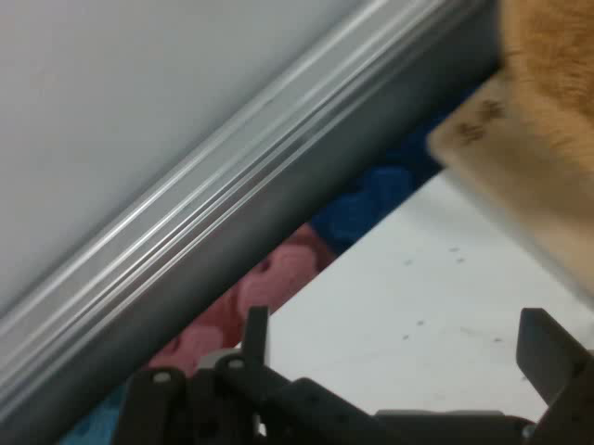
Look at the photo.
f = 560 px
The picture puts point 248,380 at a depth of 12.4 centimetres.
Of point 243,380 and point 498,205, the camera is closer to point 243,380.
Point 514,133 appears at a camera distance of 41.2 centimetres.
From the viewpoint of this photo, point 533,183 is 40.1 centimetres away.
